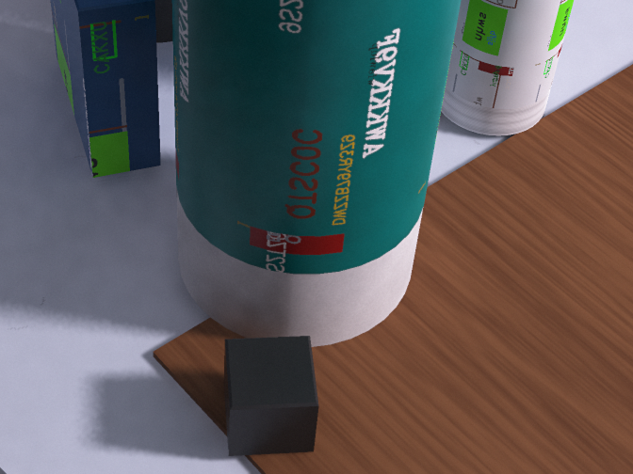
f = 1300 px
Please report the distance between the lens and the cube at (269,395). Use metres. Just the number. 0.413
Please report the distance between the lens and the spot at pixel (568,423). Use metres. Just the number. 0.447
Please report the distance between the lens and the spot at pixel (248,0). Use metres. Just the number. 0.354
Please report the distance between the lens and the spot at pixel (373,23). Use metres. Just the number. 0.357
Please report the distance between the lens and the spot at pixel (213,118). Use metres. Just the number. 0.395
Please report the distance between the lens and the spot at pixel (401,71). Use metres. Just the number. 0.377
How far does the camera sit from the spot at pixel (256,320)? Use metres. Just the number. 0.454
